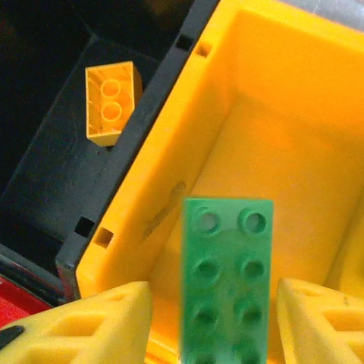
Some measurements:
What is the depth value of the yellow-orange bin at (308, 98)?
172 mm
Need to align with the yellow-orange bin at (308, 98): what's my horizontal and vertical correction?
Right 56 mm, then up 43 mm
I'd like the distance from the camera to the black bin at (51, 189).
204 mm
